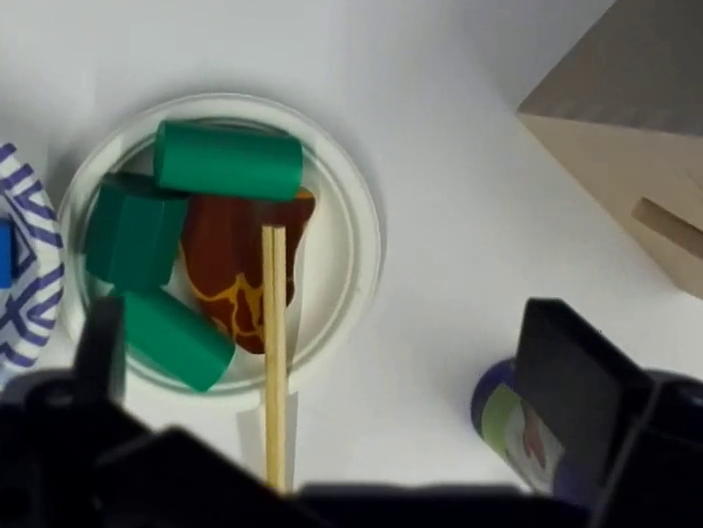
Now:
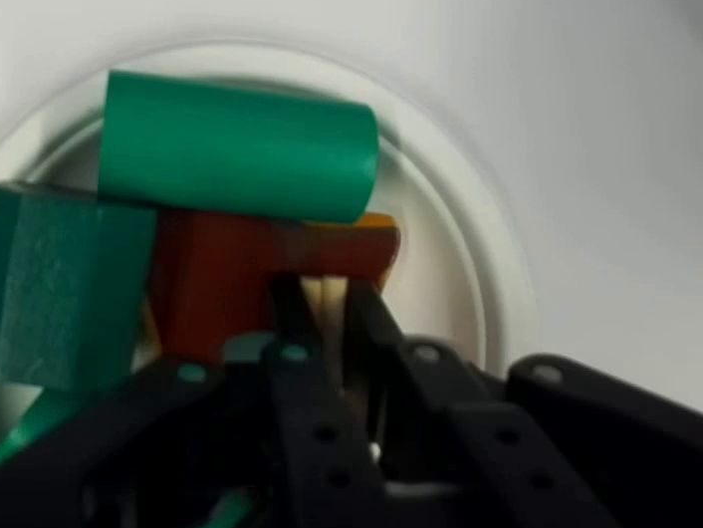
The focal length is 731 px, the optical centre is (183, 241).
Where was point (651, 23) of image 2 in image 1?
[478, 85]
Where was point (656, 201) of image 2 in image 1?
[467, 187]
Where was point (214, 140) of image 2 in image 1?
[231, 171]
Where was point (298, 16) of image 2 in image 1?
[276, 73]
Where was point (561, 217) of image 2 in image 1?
[414, 194]
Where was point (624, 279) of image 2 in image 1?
[445, 229]
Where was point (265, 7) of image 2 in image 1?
[257, 67]
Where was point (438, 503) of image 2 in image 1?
on the gripper
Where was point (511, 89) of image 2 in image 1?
[394, 120]
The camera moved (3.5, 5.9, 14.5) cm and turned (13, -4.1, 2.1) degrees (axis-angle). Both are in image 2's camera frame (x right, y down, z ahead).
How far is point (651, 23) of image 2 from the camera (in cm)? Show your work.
In image 1: (478, 85)
Lens distortion: small
Without the rotation = (478, 85) rotated by (-13, 4.1, -2.1) degrees = (530, 239)
Shift in y = 239 - 23 = 216 px
Pixels from centre = 239 - 241 = -2 px
Depth = (focal length × move down - pixels from centre × move ahead) / shift = (731 × 5.9 - (-2) × 14.5) / 216 = (4312.9 - (-29)) / 216 = 4341.9 / 216 = 20.1 cm
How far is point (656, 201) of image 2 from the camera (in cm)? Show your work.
In image 1: (467, 187)
Lens distortion: small
Without the rotation = (467, 187) rotated by (-13, 4.1, -2.1) degrees = (532, 343)
Shift in y = 343 - 201 = 142 px
Pixels from centre = 343 - 241 = 102 px
Depth = (focal length × move down - pixels from centre × move ahead) / shift = (731 × 5.9 - 102 × 14.5) / 142 = (4312.9 - 1479) / 142 = 2833.9 / 142 = 20.0 cm
